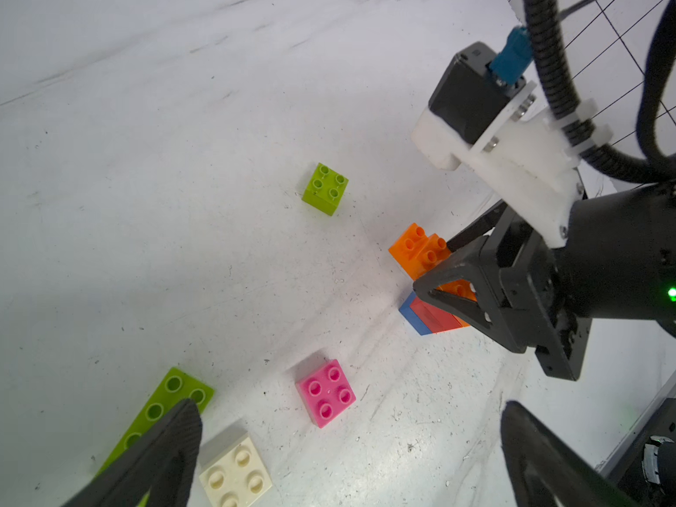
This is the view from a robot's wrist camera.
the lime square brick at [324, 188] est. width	3 cm
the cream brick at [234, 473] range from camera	17 cm
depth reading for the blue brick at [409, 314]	26 cm
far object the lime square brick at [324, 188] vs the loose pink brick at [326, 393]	The lime square brick
